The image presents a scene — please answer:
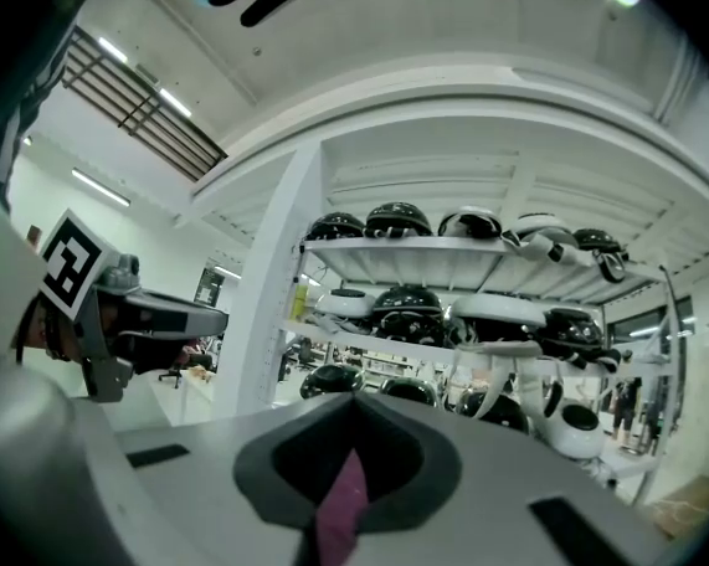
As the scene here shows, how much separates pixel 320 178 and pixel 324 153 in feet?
0.70

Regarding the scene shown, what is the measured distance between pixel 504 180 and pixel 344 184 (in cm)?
150.6

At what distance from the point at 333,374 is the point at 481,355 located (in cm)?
70.1

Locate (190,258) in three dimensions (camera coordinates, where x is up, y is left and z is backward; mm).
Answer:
(559, 3366, -3149)

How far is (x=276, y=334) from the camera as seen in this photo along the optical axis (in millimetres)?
834

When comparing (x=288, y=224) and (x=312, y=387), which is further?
(x=288, y=224)

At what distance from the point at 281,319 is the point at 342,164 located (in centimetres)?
119.9

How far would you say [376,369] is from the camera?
504.4 cm

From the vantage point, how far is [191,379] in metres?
1.18

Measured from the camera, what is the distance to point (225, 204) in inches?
77.92

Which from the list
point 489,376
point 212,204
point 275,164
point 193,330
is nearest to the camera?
point 193,330

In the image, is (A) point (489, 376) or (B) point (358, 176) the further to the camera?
(B) point (358, 176)

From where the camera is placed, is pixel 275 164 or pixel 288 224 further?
pixel 275 164

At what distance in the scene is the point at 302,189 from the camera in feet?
3.36

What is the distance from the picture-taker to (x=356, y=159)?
4.094 ft

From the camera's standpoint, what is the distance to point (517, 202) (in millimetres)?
1314

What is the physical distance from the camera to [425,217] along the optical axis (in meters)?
0.81

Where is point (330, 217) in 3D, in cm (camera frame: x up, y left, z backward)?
(33.4, 12.0, -93.4)

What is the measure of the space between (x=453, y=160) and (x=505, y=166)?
1.452 ft

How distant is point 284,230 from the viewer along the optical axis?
931 mm

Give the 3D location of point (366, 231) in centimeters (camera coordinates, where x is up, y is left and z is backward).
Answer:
(22.1, -5.3, -78.9)

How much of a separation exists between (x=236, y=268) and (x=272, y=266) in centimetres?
422.4

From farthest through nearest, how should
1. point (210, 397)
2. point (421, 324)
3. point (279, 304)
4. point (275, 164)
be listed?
point (275, 164) → point (210, 397) → point (279, 304) → point (421, 324)
